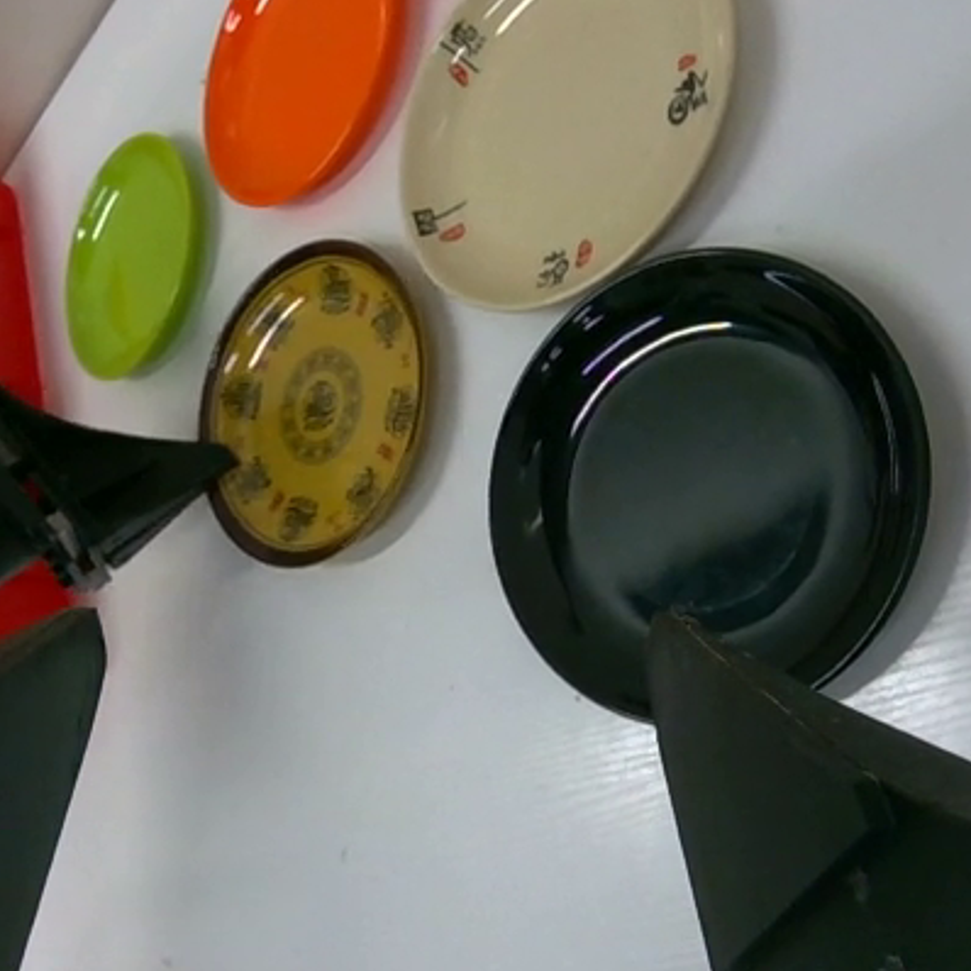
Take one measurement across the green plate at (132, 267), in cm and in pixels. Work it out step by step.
True size ~ 14.6 cm
Opposite edges: (119, 377), (150, 135)
Apparent size = sqrt((150 - 119)**2 + (377 - 135)**2) = 244 px
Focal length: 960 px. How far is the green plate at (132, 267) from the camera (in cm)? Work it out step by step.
Distance from the camera = focal length * true size / apparent size = 960 * 14.6 / 244 = 57.4 cm
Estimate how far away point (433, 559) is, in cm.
39.7
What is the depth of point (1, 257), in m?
0.705
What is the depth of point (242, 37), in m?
0.513
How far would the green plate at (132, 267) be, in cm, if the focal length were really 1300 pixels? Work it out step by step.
Distance from the camera = focal length * true size / apparent size = 1300 * 14.6 / 244 = 77.8 cm
